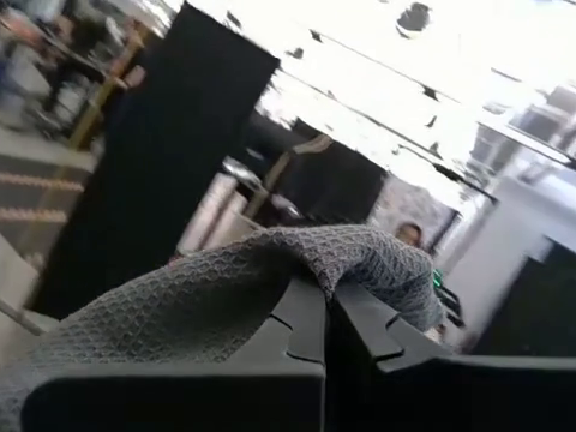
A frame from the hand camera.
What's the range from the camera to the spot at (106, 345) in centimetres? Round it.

12

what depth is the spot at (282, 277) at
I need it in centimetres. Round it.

11

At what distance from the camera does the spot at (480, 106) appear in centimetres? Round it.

350

